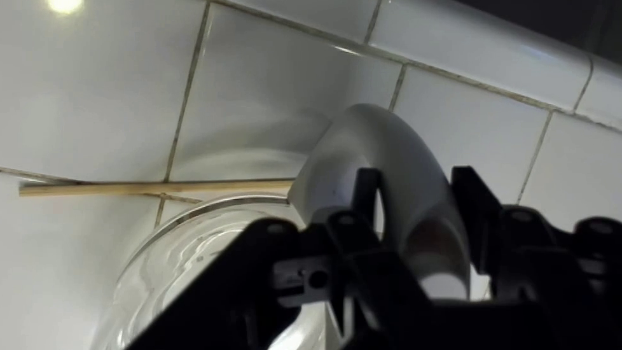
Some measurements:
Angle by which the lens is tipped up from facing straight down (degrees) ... 23
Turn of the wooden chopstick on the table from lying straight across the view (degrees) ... 4
